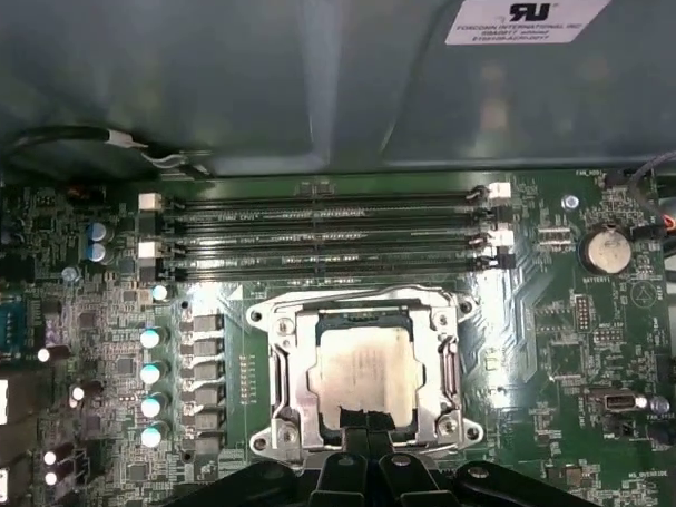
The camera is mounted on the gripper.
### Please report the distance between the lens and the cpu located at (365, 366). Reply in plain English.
The cpu located at (365, 366) lies at roughly 18.9cm from the camera.

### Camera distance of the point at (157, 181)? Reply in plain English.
The range from the camera to the point at (157, 181) is 20.1cm.

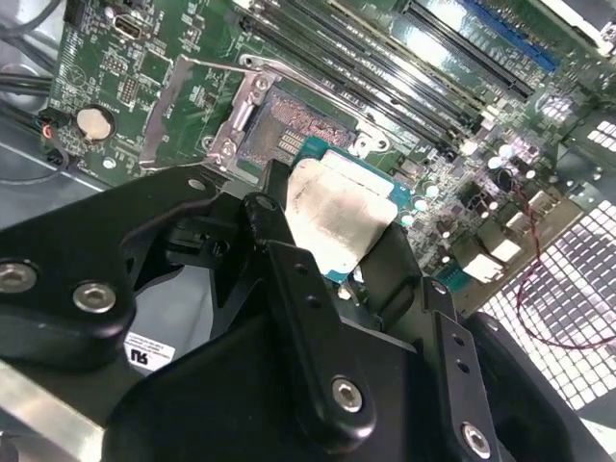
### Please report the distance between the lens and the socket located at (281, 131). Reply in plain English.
The socket located at (281, 131) lies at roughly 23.4cm from the camera.

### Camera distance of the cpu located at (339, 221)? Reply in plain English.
The range from the camera to the cpu located at (339, 221) is 14.8cm.

